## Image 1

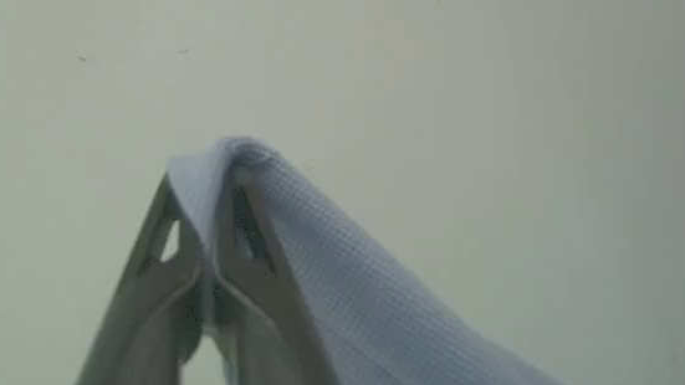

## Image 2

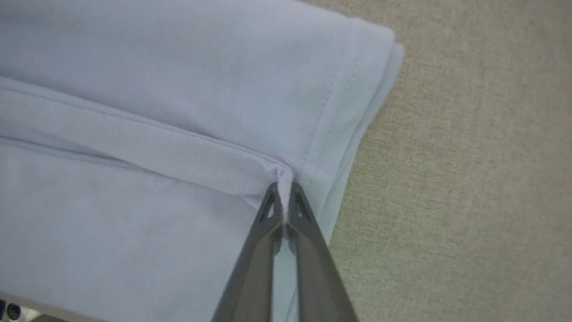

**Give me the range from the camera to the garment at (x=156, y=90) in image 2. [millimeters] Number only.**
101

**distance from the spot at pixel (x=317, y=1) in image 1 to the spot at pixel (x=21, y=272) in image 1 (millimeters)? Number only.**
327

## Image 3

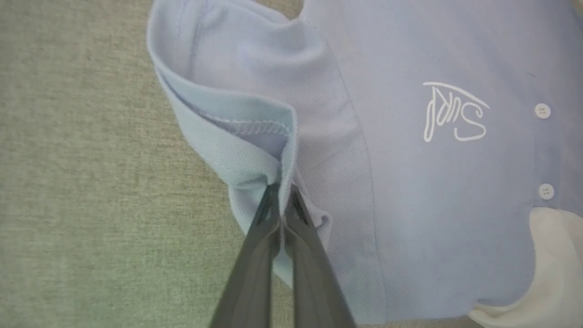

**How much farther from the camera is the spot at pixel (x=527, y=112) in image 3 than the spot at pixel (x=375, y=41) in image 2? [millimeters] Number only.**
71

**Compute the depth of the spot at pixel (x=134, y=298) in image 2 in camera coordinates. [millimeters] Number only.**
105

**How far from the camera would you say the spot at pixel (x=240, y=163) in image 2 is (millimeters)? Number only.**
101

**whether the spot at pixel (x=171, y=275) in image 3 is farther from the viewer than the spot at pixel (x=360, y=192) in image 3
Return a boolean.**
False

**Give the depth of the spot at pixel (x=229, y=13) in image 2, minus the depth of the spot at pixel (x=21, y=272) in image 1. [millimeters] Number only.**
-315

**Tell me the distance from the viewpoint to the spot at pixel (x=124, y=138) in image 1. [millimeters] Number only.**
448

